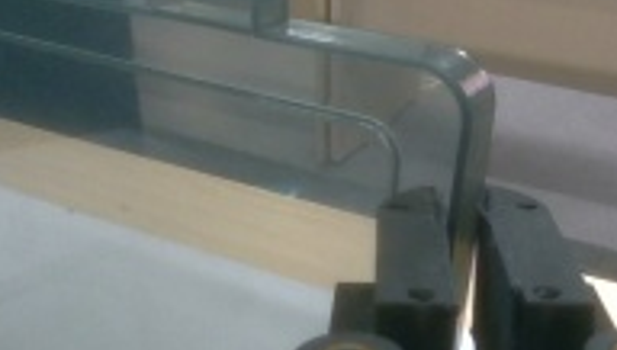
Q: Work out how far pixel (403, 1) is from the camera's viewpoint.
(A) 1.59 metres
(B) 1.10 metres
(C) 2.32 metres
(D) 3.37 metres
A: (A)
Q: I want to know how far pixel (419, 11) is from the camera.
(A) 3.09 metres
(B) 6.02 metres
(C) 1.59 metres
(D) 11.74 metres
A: (C)
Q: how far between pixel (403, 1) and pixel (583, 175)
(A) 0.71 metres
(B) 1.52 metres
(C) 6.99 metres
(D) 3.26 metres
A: (A)
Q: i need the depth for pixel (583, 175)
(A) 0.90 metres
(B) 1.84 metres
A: (B)
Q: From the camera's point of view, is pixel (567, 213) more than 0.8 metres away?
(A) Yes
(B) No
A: (A)
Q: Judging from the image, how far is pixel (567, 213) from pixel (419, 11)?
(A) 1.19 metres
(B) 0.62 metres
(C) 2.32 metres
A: (B)
